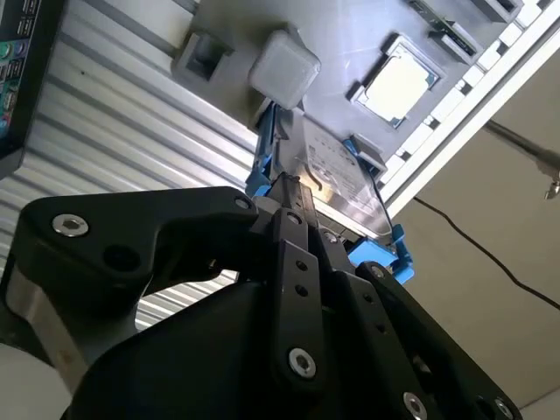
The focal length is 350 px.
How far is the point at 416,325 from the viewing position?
0.095 m

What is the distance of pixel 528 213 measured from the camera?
1.344m

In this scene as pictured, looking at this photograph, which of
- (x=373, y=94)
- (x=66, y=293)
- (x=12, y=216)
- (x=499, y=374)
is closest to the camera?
(x=66, y=293)

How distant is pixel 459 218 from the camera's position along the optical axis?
4.449 ft

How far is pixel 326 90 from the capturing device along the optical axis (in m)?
0.308

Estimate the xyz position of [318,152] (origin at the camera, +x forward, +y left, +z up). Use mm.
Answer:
(261, -28, 46)

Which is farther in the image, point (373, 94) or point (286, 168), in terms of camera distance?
point (373, 94)

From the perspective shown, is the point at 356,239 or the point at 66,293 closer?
the point at 66,293

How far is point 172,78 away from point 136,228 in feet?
0.882

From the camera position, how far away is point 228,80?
304 mm

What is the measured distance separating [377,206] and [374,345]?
0.188m

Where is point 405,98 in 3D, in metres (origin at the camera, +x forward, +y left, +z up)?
(0.299, -0.109, 0.100)

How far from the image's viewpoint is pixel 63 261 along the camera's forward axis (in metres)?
0.062

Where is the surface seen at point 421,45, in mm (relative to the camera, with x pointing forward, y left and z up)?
(288, -118, 140)

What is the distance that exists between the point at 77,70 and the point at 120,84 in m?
0.037

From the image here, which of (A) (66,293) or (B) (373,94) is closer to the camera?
(A) (66,293)

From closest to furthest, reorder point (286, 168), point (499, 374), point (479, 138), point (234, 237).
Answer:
point (234, 237), point (286, 168), point (479, 138), point (499, 374)

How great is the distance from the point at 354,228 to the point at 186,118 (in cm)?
20.3

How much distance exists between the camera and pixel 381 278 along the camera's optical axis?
108 millimetres

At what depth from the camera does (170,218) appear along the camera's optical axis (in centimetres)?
8.4

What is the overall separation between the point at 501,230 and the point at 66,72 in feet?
5.084

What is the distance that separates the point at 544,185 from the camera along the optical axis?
127.8 cm

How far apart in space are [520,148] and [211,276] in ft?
1.944
